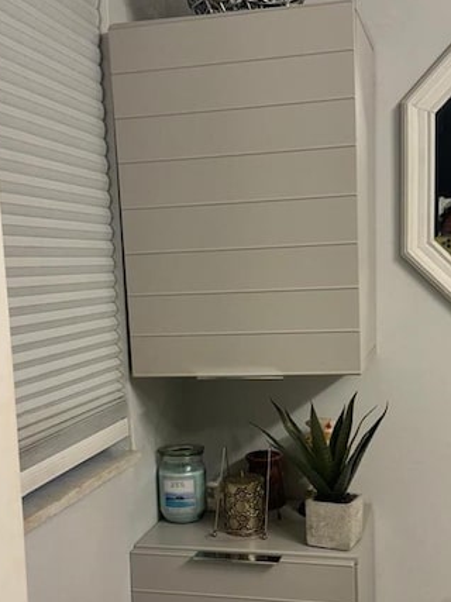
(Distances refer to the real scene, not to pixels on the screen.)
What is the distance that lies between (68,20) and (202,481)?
80cm

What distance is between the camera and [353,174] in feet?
4.34

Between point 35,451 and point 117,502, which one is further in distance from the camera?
point 117,502

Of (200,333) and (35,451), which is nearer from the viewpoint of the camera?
(35,451)

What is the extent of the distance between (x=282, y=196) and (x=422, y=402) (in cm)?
53

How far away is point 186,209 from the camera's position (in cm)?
139

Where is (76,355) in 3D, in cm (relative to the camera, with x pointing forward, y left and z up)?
(128, 22, -8)

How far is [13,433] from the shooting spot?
81 centimetres

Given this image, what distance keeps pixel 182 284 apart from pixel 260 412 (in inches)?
15.8

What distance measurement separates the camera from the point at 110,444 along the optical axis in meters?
1.38

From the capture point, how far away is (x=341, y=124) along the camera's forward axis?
1.32 meters

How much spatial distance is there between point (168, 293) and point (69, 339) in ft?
0.70

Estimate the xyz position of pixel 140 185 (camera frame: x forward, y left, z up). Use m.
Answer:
(1.40, 0.13, 0.18)

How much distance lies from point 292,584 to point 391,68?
925mm

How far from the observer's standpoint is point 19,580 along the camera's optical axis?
0.81 metres

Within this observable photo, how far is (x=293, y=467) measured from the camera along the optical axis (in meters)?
1.66

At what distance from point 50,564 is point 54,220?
0.47m

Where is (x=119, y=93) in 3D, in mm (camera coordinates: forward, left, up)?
(1391, 165, 320)

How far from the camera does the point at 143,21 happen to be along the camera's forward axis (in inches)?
56.2

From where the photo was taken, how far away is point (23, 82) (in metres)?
1.15
